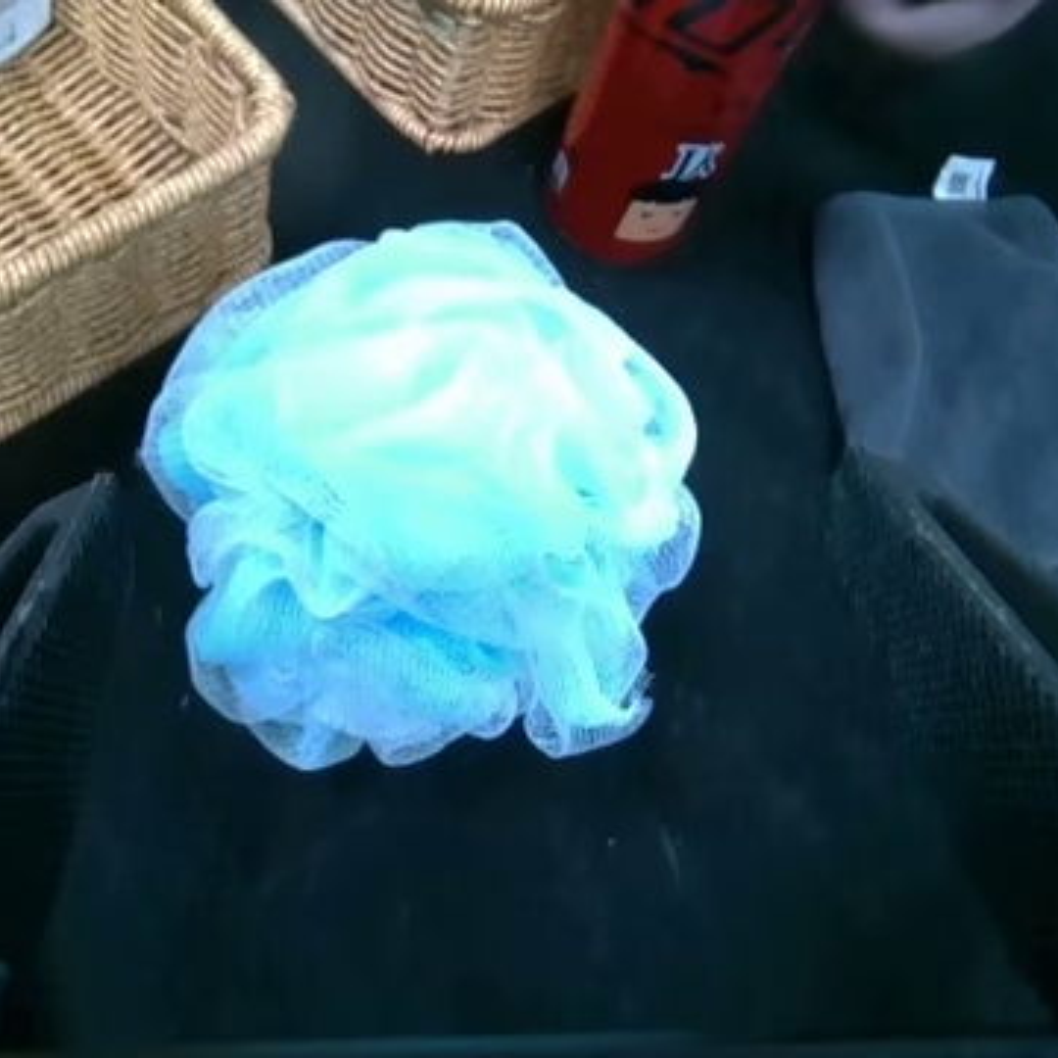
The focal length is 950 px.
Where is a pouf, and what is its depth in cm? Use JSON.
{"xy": [421, 486], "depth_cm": 20.3}
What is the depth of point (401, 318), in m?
0.218
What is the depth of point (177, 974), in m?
0.242
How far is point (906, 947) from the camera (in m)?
0.274
